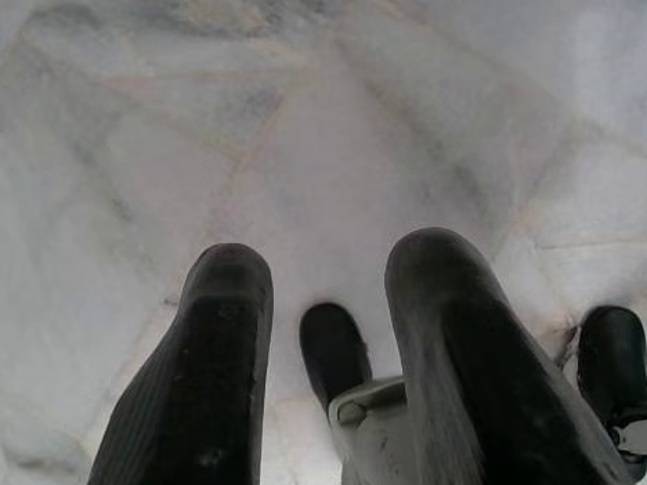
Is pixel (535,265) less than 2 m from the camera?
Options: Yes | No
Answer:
Yes
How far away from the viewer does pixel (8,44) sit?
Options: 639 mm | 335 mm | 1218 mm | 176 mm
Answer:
639 mm
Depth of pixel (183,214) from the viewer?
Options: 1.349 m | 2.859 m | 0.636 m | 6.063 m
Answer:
0.636 m
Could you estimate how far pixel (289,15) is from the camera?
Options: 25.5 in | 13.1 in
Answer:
25.5 in
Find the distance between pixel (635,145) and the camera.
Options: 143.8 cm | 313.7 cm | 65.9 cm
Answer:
65.9 cm
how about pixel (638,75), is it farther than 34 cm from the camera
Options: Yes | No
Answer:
Yes
